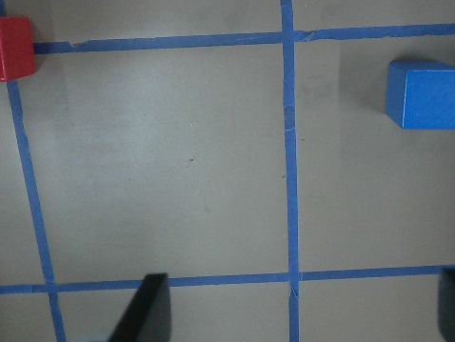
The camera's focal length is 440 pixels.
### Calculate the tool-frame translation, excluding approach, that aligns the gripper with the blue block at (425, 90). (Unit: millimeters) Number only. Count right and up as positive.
[112, 61]

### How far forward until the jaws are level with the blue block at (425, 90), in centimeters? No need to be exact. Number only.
20

